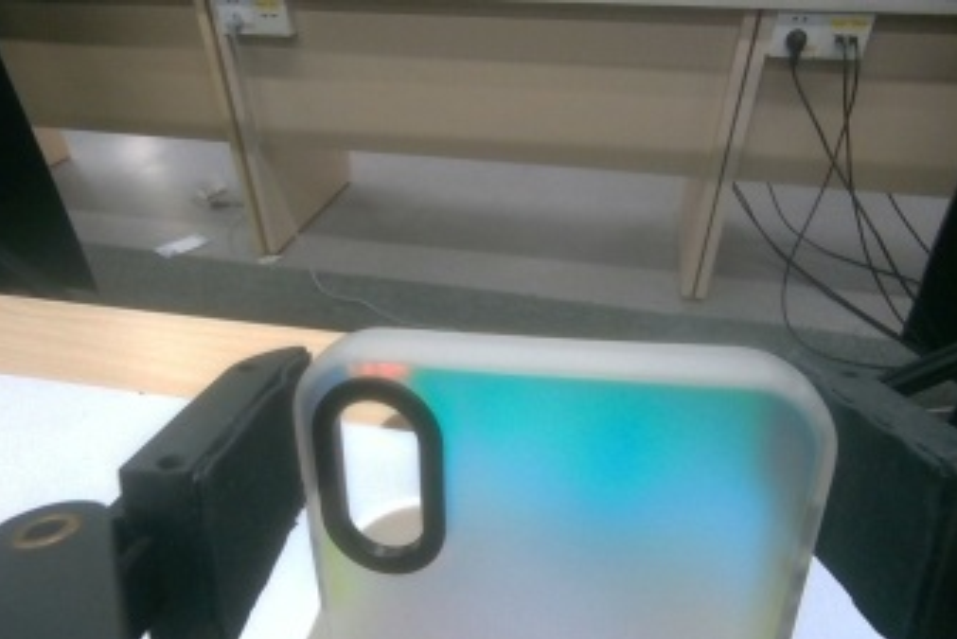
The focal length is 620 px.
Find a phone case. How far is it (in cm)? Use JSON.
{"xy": [629, 461], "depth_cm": 7.2}
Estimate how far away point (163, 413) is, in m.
0.322
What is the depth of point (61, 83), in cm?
157.3
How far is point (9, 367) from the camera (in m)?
0.378
